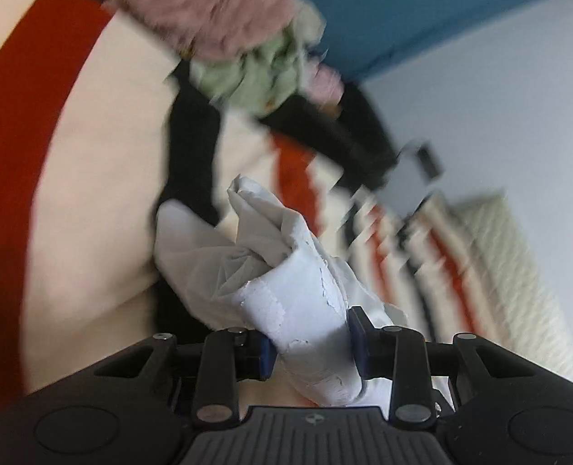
Estimate the real-world distance between the surface at 515,13 and the surface at 340,21.
Answer: 42.7 inches.
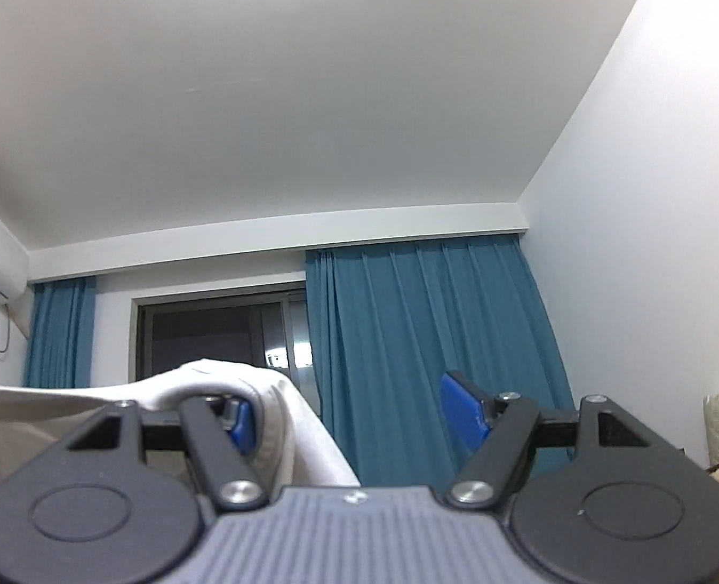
Estimate the real-world distance between the surface at 62,348 and the surface at 274,248.
Answer: 58.4 inches.
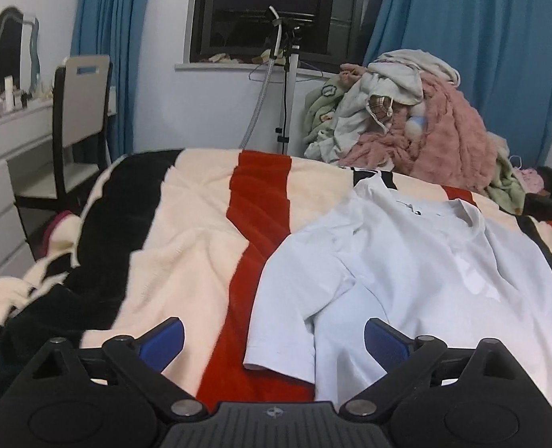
Estimate the real-world distance between the surface at 83,333 and the surface at 462,87.
Answer: 76.9 inches.
